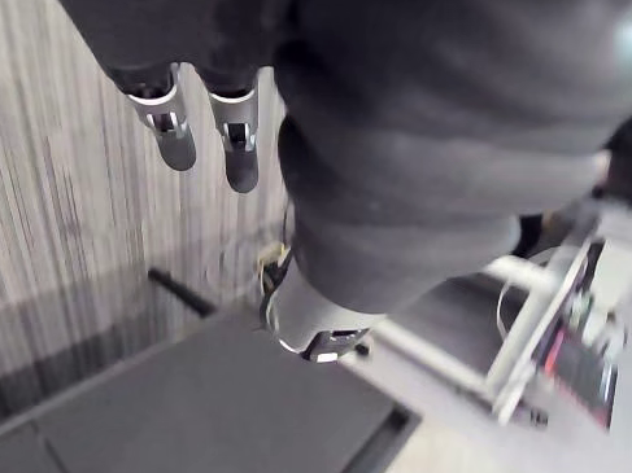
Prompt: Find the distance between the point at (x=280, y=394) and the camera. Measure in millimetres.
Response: around 525 millimetres

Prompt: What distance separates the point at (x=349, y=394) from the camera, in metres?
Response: around 0.542 metres

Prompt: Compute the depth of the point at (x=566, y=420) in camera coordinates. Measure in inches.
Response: around 45.8 inches

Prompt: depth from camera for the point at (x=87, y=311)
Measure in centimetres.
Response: around 84.8 centimetres

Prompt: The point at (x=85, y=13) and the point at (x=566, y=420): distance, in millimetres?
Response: around 1433 millimetres

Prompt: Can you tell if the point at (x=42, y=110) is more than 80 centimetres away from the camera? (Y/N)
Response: N

